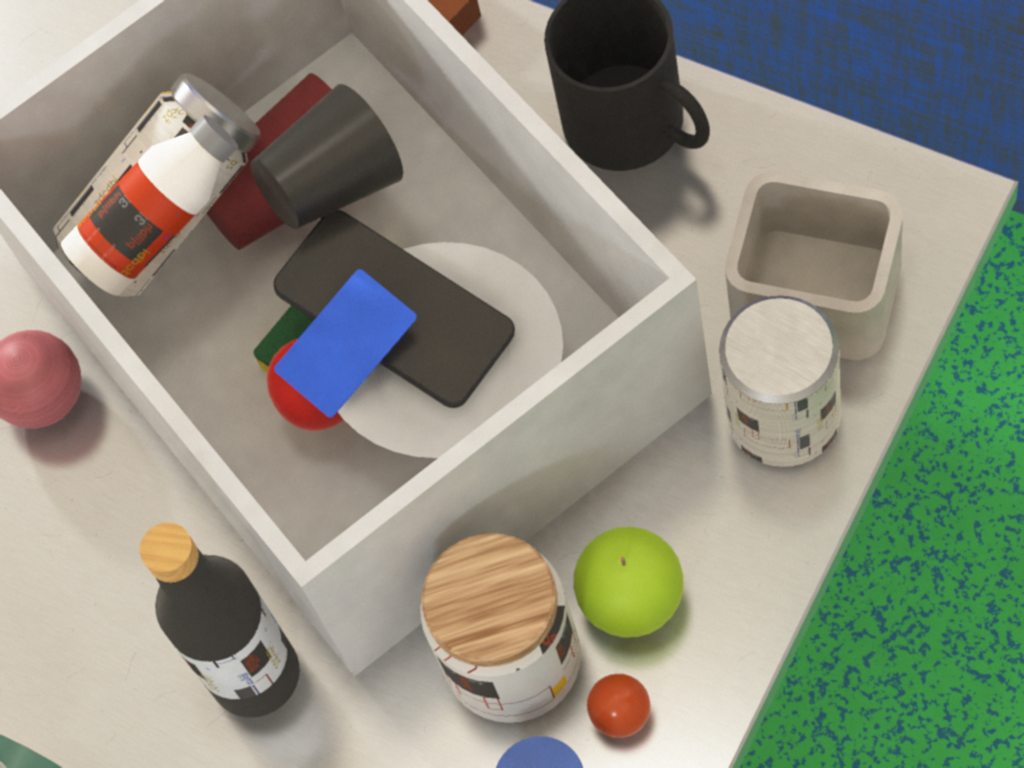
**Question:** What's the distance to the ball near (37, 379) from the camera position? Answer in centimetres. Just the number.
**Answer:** 169

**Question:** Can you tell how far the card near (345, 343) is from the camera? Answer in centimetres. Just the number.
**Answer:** 163

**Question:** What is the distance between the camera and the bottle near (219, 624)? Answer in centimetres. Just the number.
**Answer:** 151

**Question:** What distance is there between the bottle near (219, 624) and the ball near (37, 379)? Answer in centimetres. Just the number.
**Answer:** 28

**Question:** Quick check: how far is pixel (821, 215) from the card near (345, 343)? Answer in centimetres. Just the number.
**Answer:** 33

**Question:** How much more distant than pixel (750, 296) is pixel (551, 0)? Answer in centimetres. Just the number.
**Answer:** 88

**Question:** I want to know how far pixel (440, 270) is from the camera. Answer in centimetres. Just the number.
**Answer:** 168

